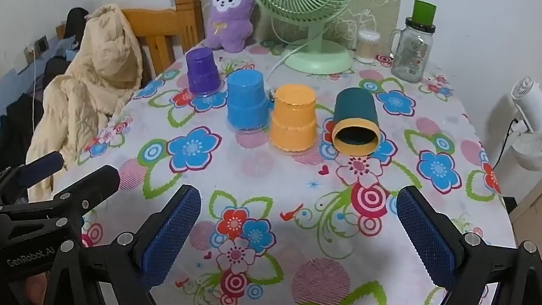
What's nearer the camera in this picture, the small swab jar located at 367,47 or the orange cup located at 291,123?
That's the orange cup.
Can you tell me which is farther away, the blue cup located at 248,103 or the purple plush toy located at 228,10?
It would be the purple plush toy.
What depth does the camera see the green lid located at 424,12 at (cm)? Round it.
Looks like 42 centimeters.
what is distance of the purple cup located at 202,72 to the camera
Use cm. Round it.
Around 41 centimeters.
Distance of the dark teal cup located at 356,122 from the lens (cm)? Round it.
31 centimeters, roughly.
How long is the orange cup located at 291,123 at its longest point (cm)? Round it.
Probably 9 centimeters.
